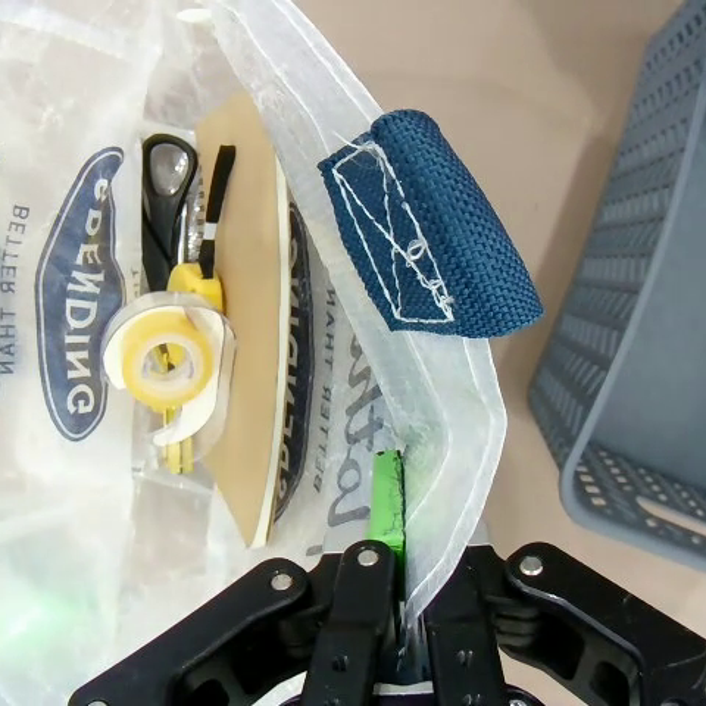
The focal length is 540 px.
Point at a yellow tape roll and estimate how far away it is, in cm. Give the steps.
Position in the image: (159, 389)
Edge pixels: (130, 327), (198, 394)
Apparent size = sqrt((198 - 130)^2 + (394 - 327)^2) = 95 px
True size ≈ 3.8 cm
Depth = focal length * true size / apparent size = 540 * 3.8 / 95 = 21.6 cm
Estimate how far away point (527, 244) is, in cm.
31.0
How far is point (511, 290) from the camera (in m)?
0.091
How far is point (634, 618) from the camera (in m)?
0.074
